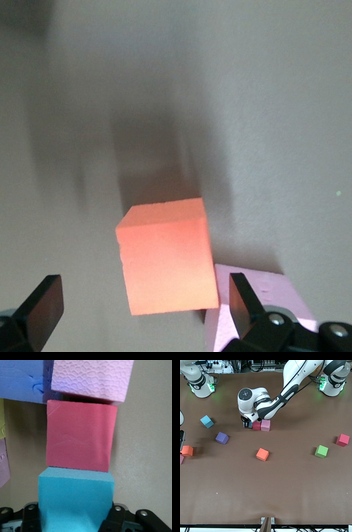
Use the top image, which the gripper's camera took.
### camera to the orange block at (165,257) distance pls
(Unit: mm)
177 millimetres

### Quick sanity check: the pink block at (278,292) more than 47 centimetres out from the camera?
no

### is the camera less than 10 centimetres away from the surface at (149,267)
no

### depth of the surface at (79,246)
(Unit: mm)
242 millimetres

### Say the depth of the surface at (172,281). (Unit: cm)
17.9 centimetres

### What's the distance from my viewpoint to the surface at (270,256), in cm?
23.5 centimetres

